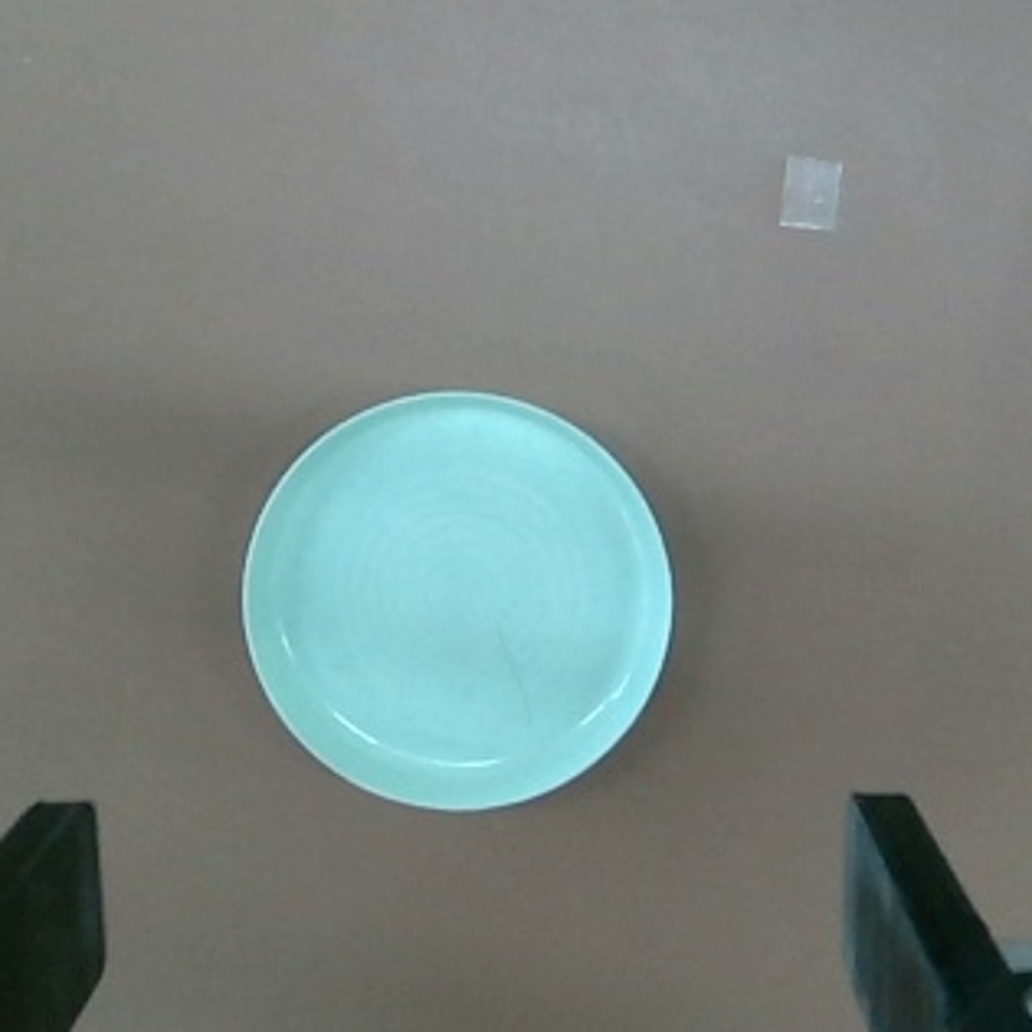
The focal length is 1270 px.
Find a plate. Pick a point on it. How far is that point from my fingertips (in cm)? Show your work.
Where the fingertips would meet: pixel (474, 825), depth ≈ 16.4 cm
Plate: pixel (460, 591), depth ≈ 56.0 cm
Ahead = object depth − fingertip depth = 56.0 − 16.4 = 39.6 cm
Right of the fingertips ≈ -3.1 cm
Down from the fingertips ≈ 4.6 cm
Straight-line distance = √(ahead² + right² + down²) = √(39.6² + (-3.1)² + 4.6²) = 40.0 cm
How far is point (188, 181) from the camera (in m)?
0.544
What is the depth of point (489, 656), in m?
0.563
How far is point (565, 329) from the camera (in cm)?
54.9
